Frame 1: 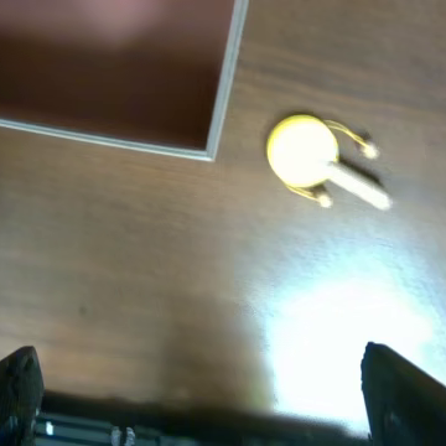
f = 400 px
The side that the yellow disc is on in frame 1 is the right.
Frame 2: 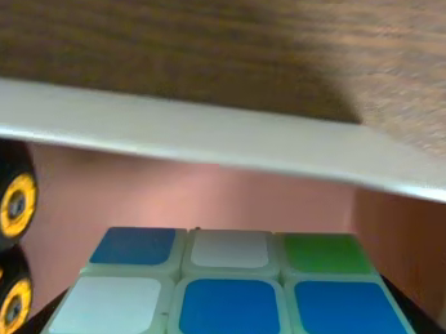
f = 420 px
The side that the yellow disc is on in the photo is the left.
